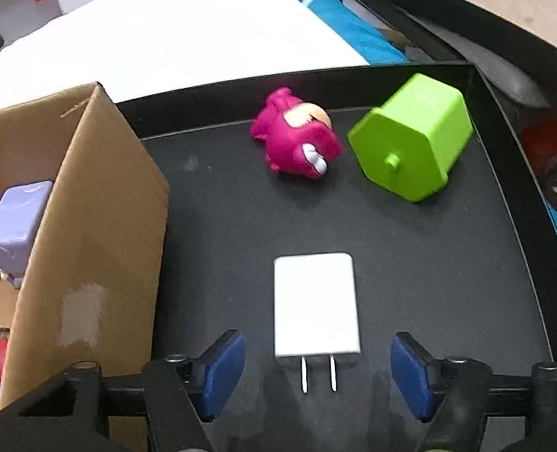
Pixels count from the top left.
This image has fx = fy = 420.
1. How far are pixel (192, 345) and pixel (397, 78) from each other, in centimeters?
19.7 centimeters
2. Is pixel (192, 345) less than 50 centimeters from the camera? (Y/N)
Y
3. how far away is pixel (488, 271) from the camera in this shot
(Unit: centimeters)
19.5 centimeters
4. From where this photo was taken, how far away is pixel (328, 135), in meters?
0.217 meters
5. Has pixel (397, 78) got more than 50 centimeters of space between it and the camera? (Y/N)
N
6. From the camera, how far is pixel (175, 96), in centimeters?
25.6 centimeters
